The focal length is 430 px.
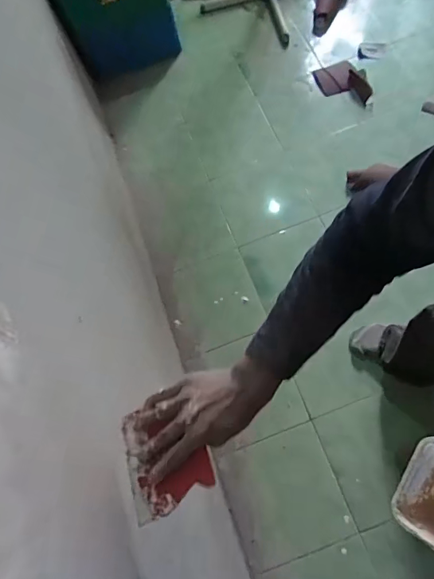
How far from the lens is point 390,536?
1.10 metres

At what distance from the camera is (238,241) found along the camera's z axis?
1446 millimetres

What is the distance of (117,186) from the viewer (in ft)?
4.47

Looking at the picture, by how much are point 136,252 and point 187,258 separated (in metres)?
0.17

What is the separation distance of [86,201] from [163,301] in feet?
1.29

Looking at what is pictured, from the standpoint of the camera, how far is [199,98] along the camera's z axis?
1.69 metres

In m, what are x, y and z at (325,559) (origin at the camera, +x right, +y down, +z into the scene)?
(0.276, 0.680, 1.117)

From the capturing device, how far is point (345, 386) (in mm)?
1250

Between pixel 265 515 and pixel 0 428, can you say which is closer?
pixel 0 428

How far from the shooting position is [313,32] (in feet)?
5.86

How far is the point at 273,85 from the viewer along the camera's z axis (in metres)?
1.66

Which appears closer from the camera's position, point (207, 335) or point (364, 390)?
point (364, 390)

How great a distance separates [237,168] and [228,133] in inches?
6.33

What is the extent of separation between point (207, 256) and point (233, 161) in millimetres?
401

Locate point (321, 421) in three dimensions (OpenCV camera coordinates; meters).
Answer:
(0.295, 0.371, 1.226)

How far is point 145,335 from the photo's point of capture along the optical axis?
1.33m

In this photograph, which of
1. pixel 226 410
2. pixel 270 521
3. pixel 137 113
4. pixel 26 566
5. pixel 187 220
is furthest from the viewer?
pixel 137 113

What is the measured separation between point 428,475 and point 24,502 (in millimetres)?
480

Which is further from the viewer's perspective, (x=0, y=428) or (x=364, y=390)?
(x=364, y=390)

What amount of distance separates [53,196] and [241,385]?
1.00 meters

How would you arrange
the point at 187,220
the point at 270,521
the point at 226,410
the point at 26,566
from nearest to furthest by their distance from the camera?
1. the point at 26,566
2. the point at 226,410
3. the point at 270,521
4. the point at 187,220

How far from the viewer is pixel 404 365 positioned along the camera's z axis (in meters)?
1.09

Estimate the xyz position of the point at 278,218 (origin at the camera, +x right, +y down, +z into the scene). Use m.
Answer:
(0.212, -0.243, 1.456)
